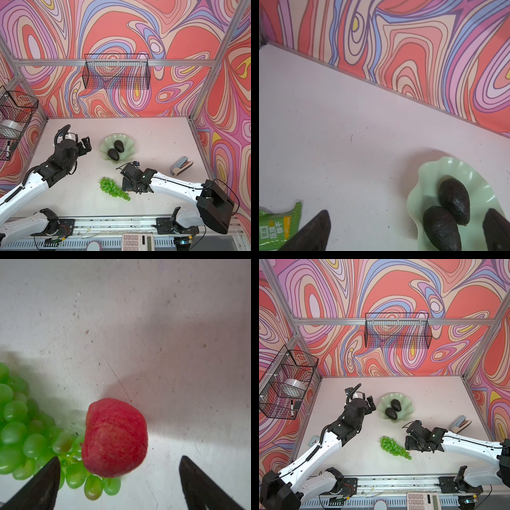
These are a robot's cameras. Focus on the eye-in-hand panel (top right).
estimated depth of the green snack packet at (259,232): 23 cm
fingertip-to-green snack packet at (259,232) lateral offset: 21 cm to the left
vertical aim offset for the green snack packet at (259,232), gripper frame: 14 cm down
